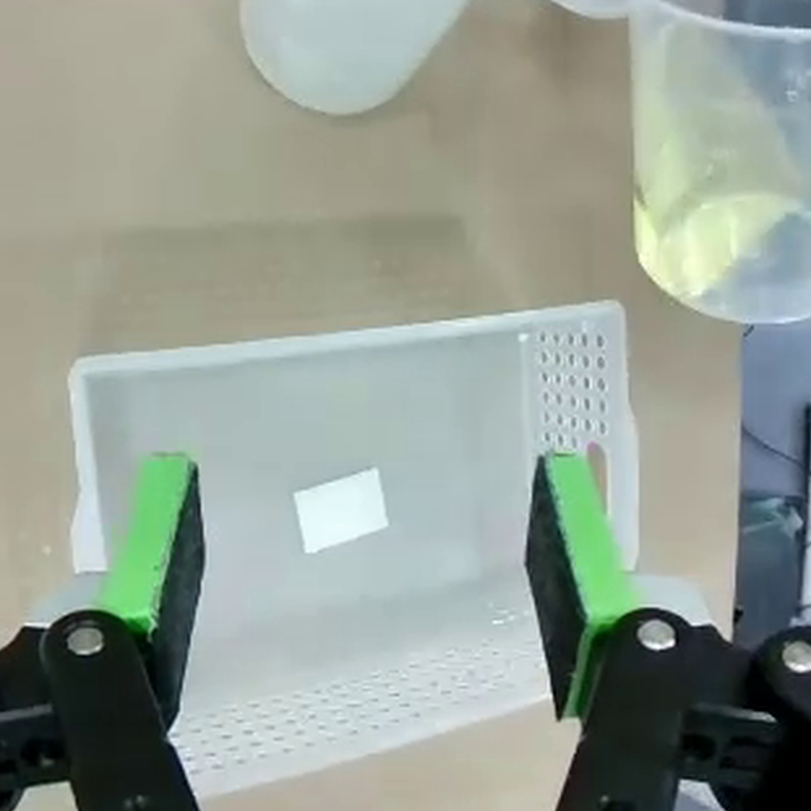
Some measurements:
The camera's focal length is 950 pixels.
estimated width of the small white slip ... 0.050 m.
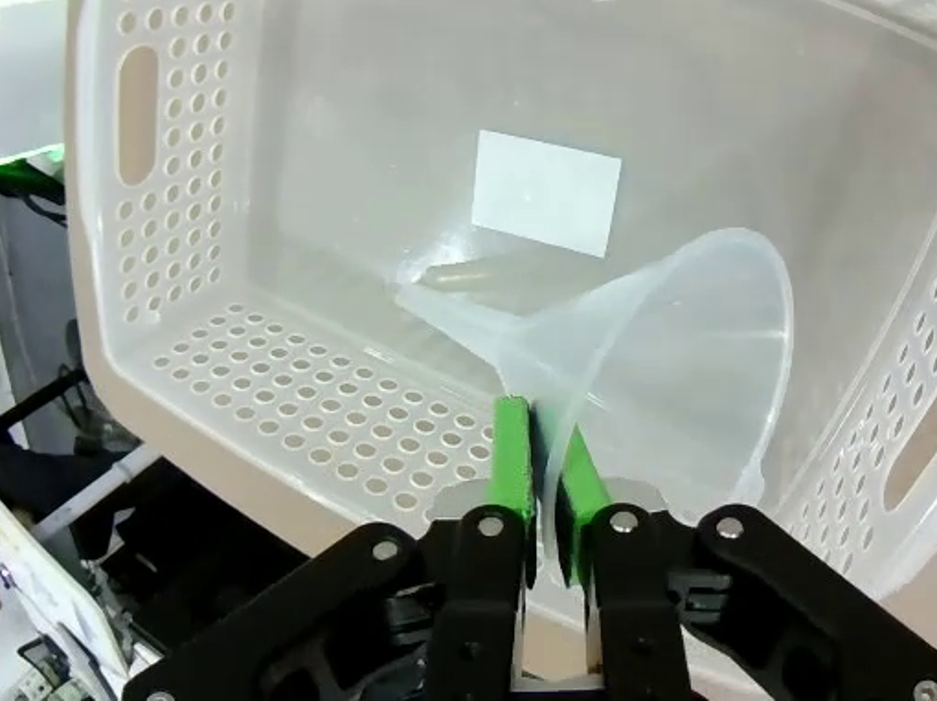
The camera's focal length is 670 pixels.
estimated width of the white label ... 0.035 m.
